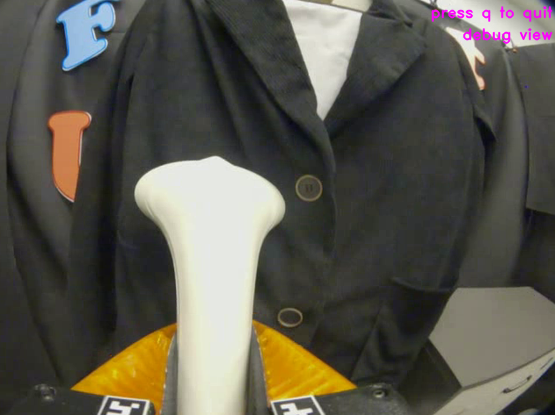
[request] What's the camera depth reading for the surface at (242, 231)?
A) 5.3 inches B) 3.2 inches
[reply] A
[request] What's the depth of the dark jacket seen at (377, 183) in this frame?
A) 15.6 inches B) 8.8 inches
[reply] B
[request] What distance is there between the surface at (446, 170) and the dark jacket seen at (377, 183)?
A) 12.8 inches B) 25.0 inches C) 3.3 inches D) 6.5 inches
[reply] C
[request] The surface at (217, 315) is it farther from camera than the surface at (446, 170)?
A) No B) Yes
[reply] A
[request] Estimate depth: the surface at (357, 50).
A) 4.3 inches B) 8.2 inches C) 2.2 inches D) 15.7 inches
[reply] B
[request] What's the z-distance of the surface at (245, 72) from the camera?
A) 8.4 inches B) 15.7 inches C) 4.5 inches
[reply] A
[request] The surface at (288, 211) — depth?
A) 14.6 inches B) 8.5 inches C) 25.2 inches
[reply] B
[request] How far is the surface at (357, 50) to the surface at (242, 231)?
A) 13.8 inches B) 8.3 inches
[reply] B
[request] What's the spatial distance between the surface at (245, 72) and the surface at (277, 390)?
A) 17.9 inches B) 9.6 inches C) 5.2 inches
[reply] B
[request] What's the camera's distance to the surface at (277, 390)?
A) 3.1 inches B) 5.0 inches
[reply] A
